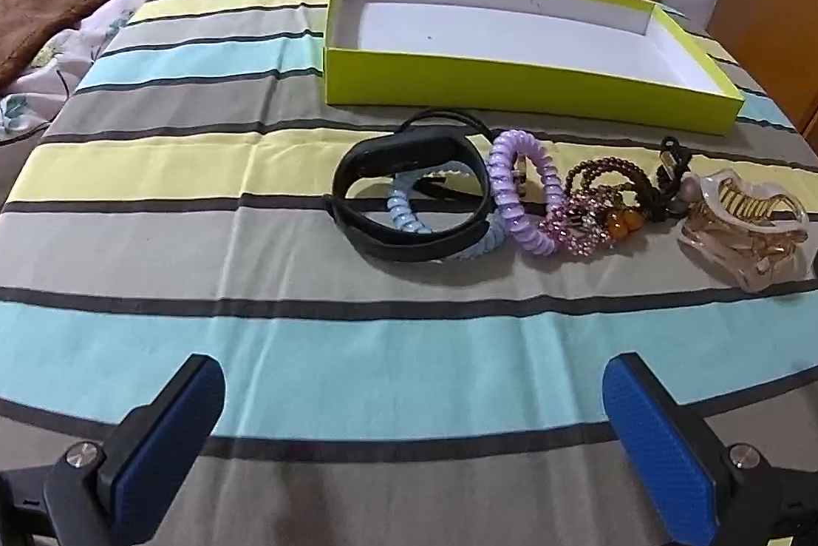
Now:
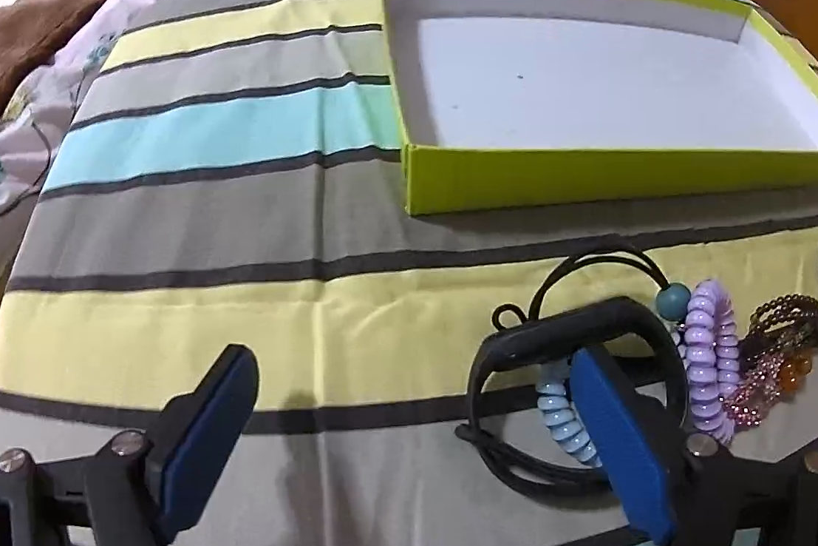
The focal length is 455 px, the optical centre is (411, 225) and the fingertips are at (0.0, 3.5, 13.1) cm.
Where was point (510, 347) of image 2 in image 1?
[364, 149]
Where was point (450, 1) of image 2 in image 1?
out of view
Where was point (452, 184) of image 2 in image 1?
[357, 81]
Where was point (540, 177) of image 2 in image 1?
[417, 78]
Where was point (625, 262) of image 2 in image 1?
[461, 121]
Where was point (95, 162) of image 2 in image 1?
[118, 74]
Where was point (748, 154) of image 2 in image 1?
[604, 79]
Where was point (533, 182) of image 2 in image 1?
[412, 82]
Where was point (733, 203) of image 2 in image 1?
[592, 124]
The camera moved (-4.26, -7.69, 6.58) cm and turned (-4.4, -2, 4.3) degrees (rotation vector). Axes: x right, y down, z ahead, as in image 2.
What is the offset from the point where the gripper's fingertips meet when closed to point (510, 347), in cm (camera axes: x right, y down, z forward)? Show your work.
In image 1: (364, 149)
Lens distortion: small
Without the rotation = (364, 149) rotated by (4.4, 2, -4.3) degrees = (372, 116)
Parallax in y = 116 − 347 = -231 px
Pixels from centre = 116 − 225 = -109 px
Depth = (focal length × move down − pixels from centre × move ahead) ÷ parallax = (455 × (-7.69) − (-109) × 6.58) ÷ (-231) = (-3498.95 − (-717.22)) ÷ (-231) = -2781.73 ÷ (-231) = 12.0 cm
Right of the camera ≈ 2.7 cm
Down from the camera ≈ 3.4 cm
Offset = (right, down, depth) − fingertips = (2.7, 3.4, 12.0) − (0.0, 3.5, 13.1) = (2.7, -0.1, -1.1) cm
Would the fingertips close on that exact spot? maybe
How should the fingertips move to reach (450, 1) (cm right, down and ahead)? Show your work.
In image 1: out of view, so can't triangulate
Depth ≈ 24.4 cm
Right of the camera ≈ 2.3 cm
Down from the camera ≈ -13.2 cm
Offset = (right, down, depth) − fingertips = (2.3, -13.2, 24.4) − (0.0, 3.5, 13.1) = (2.3, -16.7, 11.3) cm
Would the fingertips close on that exact spot? no
